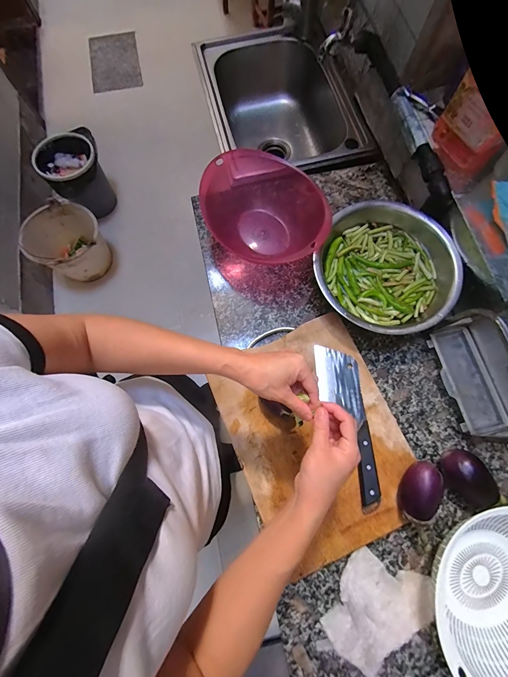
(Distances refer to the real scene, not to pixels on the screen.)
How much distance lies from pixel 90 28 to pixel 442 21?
6.381ft

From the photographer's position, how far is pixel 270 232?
2.131 ft

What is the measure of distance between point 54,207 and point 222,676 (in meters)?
1.532

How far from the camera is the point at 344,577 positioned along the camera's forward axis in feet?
1.563

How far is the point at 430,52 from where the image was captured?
1.715 feet

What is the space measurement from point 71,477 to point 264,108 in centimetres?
115.3

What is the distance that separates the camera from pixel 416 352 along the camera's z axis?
1.922ft

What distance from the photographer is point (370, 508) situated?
0.494 metres

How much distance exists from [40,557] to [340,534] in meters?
0.479

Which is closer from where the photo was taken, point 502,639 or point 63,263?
point 502,639

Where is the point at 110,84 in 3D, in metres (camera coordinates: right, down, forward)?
(-0.822, -1.458, 1.646)

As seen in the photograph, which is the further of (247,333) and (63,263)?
(63,263)

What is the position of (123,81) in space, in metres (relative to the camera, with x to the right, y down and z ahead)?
(-0.748, -1.478, 1.647)

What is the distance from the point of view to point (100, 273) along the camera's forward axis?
136.3 cm

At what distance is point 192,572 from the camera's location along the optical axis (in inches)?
9.72

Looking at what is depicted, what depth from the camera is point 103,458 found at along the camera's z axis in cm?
21.8

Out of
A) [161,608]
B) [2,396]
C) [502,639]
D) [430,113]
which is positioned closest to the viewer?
[2,396]

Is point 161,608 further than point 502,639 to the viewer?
No

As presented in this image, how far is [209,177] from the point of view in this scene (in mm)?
582

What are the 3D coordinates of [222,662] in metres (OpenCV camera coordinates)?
(-0.031, 0.310, 0.274)

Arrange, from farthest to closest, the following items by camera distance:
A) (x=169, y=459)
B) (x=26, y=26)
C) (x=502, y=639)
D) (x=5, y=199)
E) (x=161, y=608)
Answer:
(x=26, y=26), (x=5, y=199), (x=502, y=639), (x=169, y=459), (x=161, y=608)

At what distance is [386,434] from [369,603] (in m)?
0.268

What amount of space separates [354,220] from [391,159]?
0.729 ft
